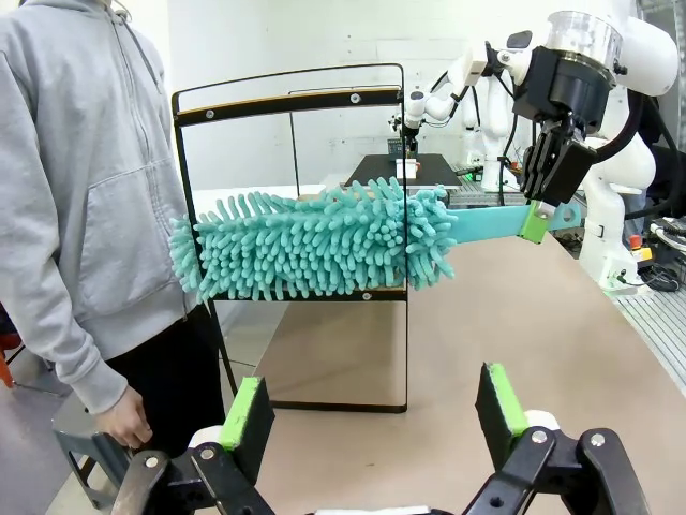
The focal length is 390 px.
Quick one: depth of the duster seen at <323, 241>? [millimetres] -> About 310 mm.
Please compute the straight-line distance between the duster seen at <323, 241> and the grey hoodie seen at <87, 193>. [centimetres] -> Straight line: 38.5 cm.
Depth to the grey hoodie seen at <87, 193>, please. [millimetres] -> 449 mm.
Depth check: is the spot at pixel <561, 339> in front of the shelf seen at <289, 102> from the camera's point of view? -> nope
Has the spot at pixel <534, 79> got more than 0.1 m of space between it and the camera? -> yep
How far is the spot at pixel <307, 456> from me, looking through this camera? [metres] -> Its depth is about 0.373 m.
